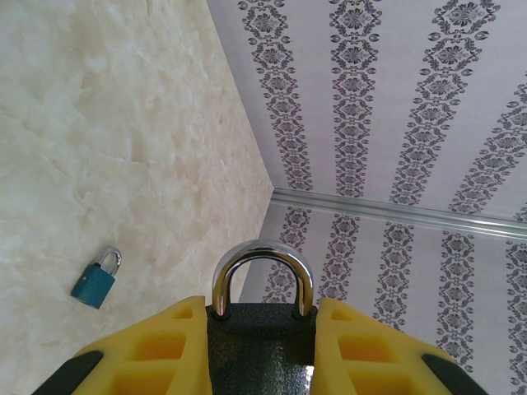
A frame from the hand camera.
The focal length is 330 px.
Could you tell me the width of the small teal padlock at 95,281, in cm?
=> Just about 3.4 cm.
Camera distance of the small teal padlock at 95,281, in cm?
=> It's 32.5 cm away.
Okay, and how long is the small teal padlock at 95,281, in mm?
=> Roughly 62 mm at its longest.
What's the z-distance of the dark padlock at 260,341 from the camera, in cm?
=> Its depth is about 8.6 cm.
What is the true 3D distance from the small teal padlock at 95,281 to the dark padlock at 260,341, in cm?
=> My estimate is 29.4 cm.
